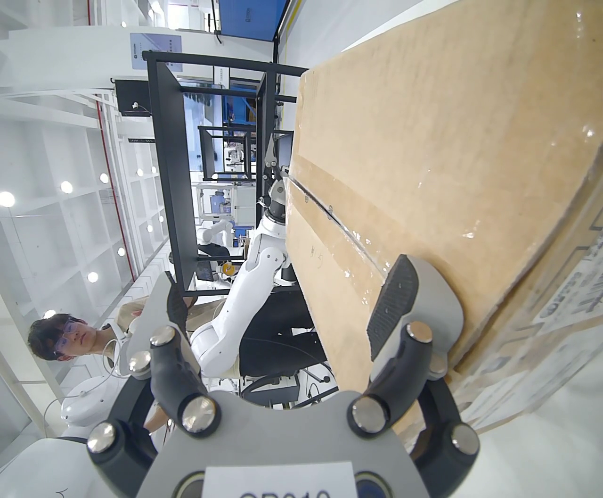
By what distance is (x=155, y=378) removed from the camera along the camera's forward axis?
64 millimetres

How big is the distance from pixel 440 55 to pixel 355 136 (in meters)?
0.07

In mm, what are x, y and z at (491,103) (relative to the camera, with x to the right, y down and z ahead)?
(62, -45, 65)

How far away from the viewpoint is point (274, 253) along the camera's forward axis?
1.591 ft

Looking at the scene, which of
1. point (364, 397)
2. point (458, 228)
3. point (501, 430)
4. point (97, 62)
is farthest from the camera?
point (97, 62)

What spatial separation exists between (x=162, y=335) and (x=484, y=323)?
107 mm

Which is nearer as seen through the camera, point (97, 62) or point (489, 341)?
point (489, 341)

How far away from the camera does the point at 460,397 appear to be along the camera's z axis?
9.2 centimetres

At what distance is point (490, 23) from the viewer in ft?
0.20

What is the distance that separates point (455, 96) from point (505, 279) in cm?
6.5

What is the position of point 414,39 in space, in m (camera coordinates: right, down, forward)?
(0.054, -0.093, 0.093)

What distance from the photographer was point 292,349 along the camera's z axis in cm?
89.8

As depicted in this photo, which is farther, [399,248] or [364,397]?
[399,248]

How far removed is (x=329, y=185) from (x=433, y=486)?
178 mm

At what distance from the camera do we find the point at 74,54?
206.4cm

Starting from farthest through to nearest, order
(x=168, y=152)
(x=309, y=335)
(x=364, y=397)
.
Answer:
(x=309, y=335), (x=168, y=152), (x=364, y=397)

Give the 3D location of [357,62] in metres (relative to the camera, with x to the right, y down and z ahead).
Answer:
(0.041, -0.120, 0.141)

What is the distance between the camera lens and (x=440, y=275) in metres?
0.08

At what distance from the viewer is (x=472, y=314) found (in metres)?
0.07

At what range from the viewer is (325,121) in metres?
0.19

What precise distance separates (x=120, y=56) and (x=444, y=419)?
3.46 metres

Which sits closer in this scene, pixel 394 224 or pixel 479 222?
pixel 479 222

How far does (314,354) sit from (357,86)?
938 millimetres
